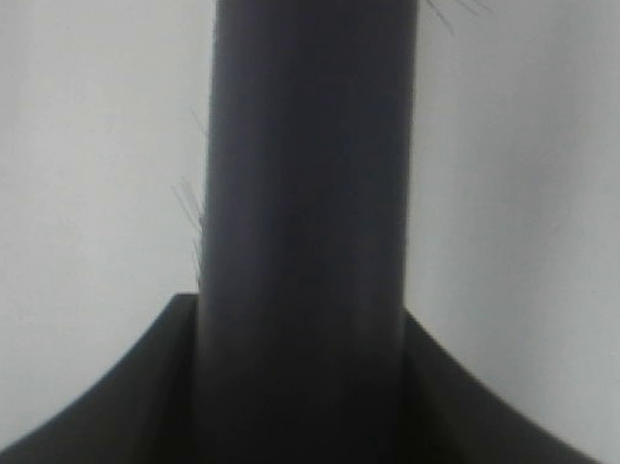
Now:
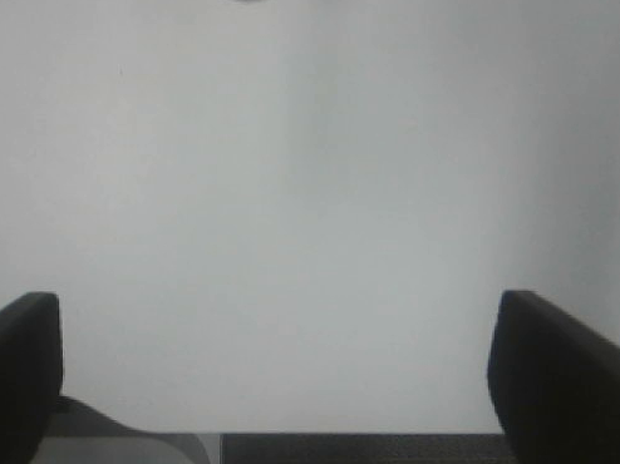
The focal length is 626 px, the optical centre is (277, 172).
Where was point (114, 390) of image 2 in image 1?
out of view
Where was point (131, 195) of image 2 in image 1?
out of view
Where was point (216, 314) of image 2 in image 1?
out of view
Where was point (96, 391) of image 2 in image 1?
out of view
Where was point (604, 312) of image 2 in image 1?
out of view
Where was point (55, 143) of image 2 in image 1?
out of view
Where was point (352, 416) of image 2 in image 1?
out of view
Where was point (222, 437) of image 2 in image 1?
out of view
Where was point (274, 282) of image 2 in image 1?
out of view
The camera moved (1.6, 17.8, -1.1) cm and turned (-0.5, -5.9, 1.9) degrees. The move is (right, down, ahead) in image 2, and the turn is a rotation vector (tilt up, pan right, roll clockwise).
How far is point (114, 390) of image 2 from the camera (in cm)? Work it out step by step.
In image 1: out of view, so can't triangulate
Depth by eye ≈ 33.8 cm
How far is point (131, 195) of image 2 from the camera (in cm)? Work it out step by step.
In image 1: out of view, so can't triangulate
Depth by eye ≈ 32.1 cm
